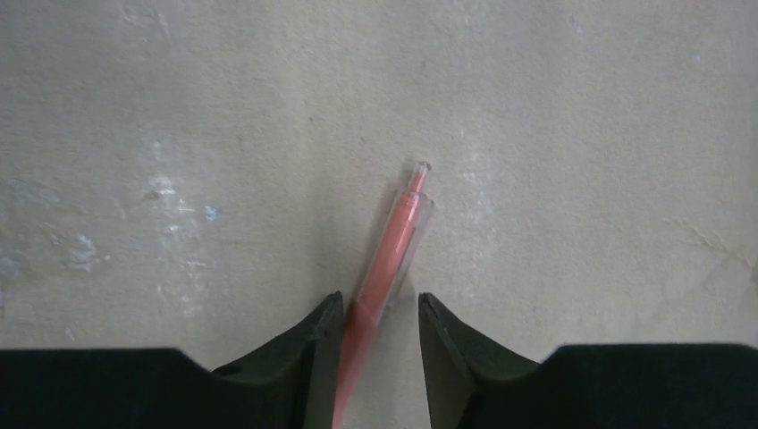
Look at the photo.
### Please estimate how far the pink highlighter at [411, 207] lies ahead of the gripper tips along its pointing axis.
~2.3 cm

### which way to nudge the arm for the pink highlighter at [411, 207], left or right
right

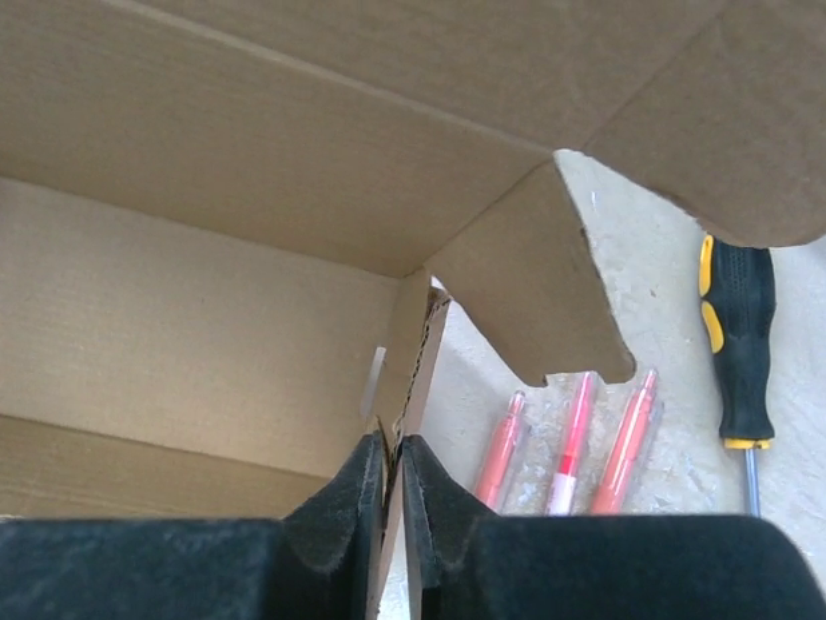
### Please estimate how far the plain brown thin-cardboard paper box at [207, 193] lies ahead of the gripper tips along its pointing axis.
~6.8 cm

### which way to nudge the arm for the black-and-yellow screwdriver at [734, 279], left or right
right

